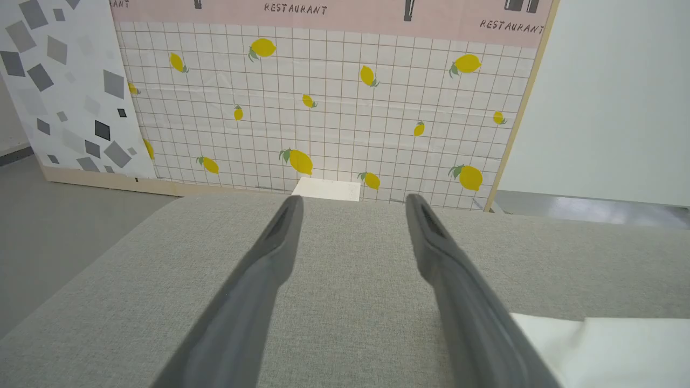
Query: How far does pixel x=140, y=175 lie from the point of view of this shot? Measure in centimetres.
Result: approximately 105.4 cm
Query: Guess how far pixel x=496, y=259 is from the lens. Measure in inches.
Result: approximately 12.4 in
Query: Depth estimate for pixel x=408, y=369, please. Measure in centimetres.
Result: approximately 19.7 cm
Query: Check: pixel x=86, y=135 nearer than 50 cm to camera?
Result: no
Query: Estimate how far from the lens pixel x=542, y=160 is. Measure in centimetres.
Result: approximately 104.7 cm
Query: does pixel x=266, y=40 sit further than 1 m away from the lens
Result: no
